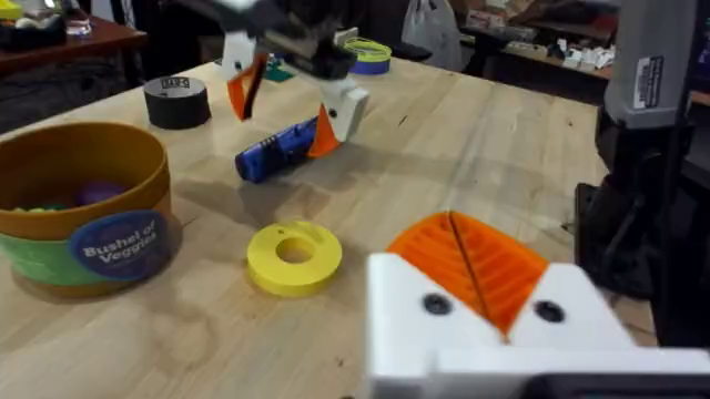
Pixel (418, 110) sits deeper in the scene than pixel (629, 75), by 15.0 inches.
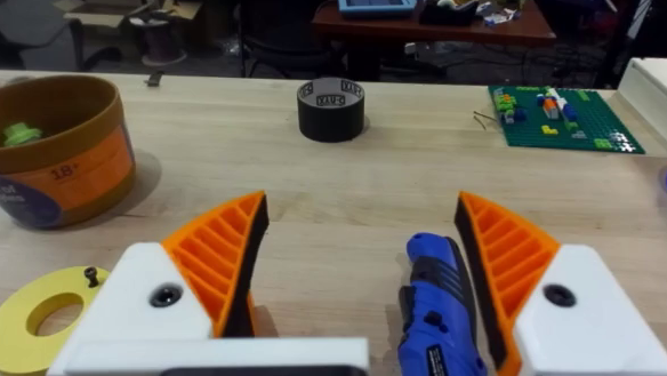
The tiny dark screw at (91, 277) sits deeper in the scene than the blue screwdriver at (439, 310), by 1.7 inches.
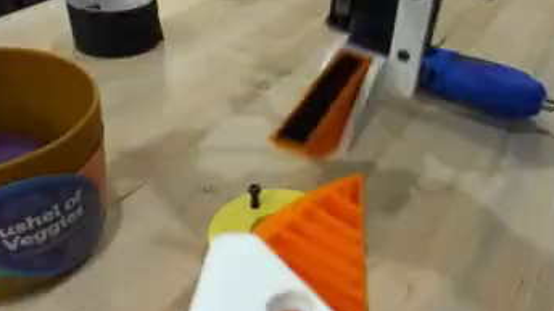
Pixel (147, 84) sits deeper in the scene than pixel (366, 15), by 9.6 inches.
